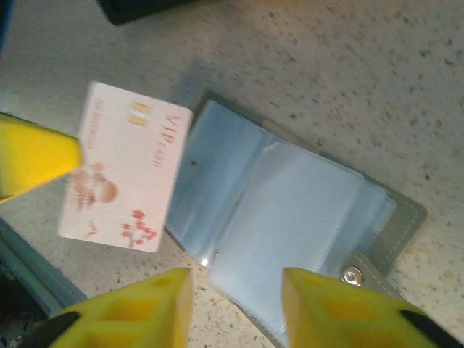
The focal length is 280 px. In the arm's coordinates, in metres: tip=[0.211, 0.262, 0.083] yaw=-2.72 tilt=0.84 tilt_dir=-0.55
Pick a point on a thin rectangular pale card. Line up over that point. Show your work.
Thin rectangular pale card: at (122, 175)
Where the gripper would land: (304, 264)
Error right in the picture ~ -0.073 m
Error up in the picture ~ 0.046 m
Picture right, in the arm's axes = (cos(yaw), sin(yaw)) = (cos(-2.72), sin(-2.72)) = (-0.912, -0.409)
Picture up, in the arm's axes = (-sin(yaw), cos(yaw)) = (0.409, -0.912)
Move = error right * picture right + error up * picture up = -0.073 * (-0.912, -0.409) + 0.046 * (0.409, -0.912) = (0.085, -0.012) m
New position = tip + move = (0.211, 0.262) + (0.085, -0.012) = (0.296, 0.250) m
Length of the move = sqrt(0.085**2 + (-0.012)**2) = 0.086 m
Already lined up (within 0.02 m)? 0.086 >= 0.02, so no
